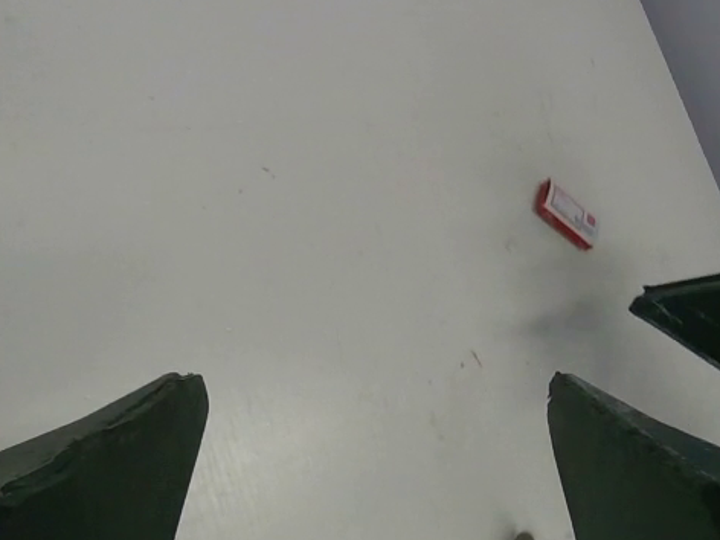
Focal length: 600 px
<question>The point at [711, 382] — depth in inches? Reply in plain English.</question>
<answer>The distance from the camera to the point at [711, 382] is 24.5 in.</answer>
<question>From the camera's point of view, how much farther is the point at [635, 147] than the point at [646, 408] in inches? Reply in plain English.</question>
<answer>The additional distance from the camera to the point at [635, 147], beyond the point at [646, 408], is 5.0 in.</answer>
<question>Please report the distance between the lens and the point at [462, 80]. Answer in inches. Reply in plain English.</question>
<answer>The point at [462, 80] is at a depth of 22.3 in.</answer>
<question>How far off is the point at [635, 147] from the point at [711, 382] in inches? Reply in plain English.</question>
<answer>The real-world distance between the point at [711, 382] and the point at [635, 147] is approximately 10.8 in.</answer>
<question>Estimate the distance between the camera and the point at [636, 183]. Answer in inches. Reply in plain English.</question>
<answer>The point at [636, 183] is at a depth of 26.1 in.</answer>
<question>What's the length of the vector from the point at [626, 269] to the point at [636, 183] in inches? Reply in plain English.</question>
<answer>The point at [626, 269] and the point at [636, 183] sit about 4.6 in from each other.</answer>
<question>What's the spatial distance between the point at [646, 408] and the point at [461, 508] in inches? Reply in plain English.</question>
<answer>From the point at [646, 408] to the point at [461, 508] it is 9.6 in.</answer>
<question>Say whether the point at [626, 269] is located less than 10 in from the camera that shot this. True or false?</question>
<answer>false</answer>
